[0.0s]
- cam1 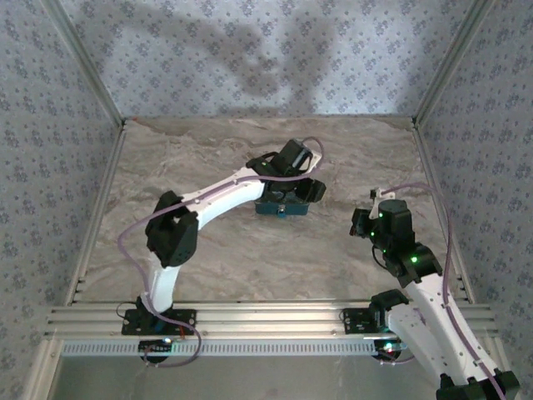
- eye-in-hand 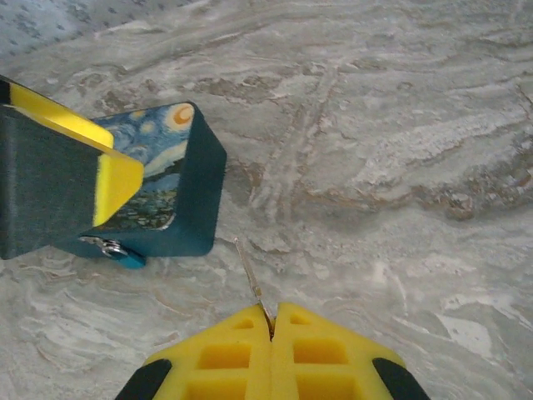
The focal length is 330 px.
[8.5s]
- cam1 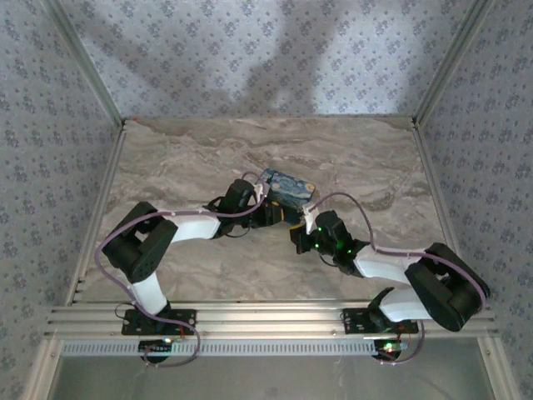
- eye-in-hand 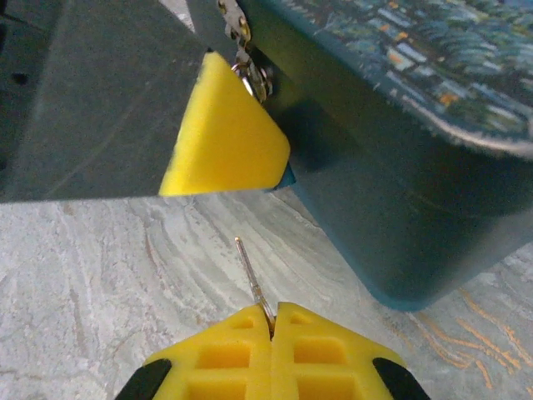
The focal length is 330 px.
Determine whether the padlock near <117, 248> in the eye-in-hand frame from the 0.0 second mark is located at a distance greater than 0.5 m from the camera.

No.

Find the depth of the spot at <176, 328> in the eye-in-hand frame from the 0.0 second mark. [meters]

0.287

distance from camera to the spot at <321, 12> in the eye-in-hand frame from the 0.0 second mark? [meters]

0.422

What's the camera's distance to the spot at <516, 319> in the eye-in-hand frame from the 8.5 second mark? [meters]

0.117

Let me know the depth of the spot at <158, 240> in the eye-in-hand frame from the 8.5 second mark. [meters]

0.193

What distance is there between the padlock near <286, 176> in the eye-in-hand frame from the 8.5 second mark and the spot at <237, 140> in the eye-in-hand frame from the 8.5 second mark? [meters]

0.027

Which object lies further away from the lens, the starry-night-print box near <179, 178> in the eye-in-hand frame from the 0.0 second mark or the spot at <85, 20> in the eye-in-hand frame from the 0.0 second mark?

spot at <85, 20> in the eye-in-hand frame from the 0.0 second mark

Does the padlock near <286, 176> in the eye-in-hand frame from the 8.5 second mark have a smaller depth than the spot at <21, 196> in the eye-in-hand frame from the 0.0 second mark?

Yes.

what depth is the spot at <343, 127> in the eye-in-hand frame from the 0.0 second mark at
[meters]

0.331

